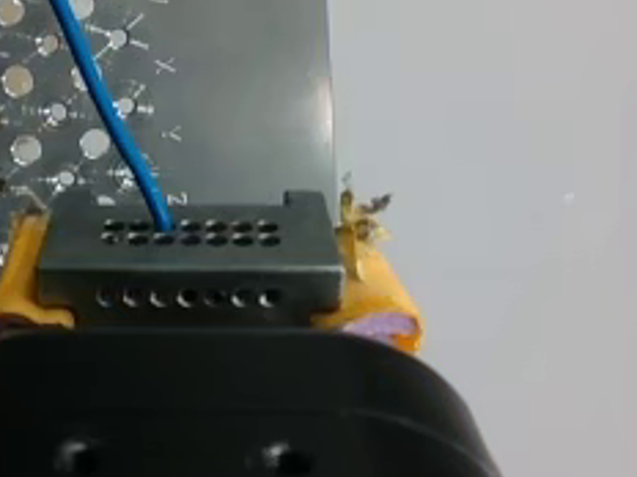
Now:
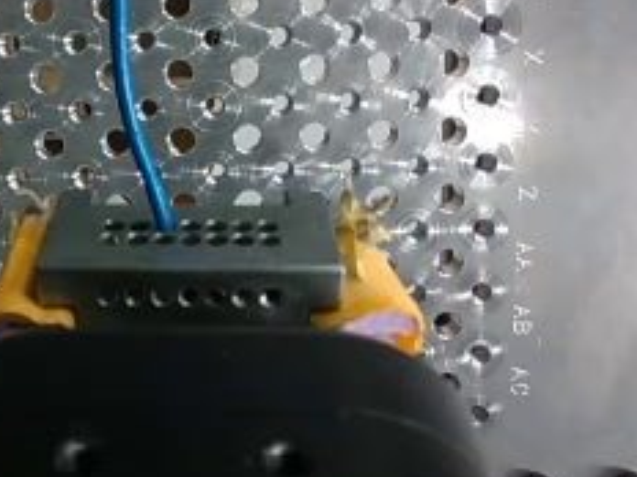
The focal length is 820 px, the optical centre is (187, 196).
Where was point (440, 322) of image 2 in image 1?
hidden
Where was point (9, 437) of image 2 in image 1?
on the gripper
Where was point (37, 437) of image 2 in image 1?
on the gripper
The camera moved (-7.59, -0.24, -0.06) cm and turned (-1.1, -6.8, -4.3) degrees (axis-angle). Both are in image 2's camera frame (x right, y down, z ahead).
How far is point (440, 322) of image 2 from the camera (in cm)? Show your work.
In image 1: hidden, so can't triangulate
Depth ≈ 25.7 cm
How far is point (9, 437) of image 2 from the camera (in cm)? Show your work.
In image 1: it moves with the camera, so can't triangulate
Depth ≈ 7.5 cm
